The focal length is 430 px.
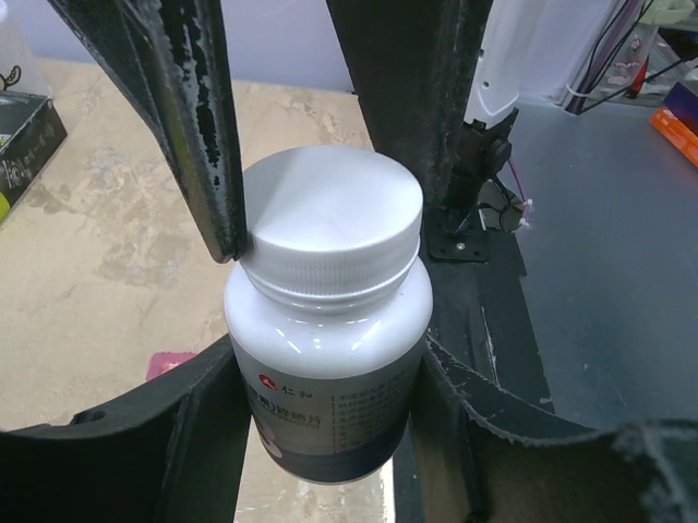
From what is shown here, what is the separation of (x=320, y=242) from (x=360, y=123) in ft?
1.979

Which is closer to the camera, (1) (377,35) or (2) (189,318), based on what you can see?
(1) (377,35)

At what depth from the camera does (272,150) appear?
1.878 feet

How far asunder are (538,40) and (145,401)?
76.7 cm

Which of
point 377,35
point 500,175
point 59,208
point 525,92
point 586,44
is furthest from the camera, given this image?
point 525,92

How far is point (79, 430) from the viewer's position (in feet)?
0.211

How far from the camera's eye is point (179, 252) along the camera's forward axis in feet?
1.483

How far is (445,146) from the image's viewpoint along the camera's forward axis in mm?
87

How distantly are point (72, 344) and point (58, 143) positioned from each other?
29.0 cm

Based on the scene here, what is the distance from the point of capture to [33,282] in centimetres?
40.8

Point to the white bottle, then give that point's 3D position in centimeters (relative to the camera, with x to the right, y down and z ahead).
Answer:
[327, 316], at (-0.6, 1.0, 8.4)

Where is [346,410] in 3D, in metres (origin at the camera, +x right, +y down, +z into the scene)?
(-0.002, 0.034, 0.098)

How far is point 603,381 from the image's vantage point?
412mm

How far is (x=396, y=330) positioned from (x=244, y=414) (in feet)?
0.206

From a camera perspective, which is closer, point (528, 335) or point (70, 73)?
point (528, 335)

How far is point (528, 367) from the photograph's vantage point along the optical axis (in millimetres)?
412

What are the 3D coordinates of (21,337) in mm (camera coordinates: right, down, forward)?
(-299, 65, 375)

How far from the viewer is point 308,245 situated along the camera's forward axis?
0.073m
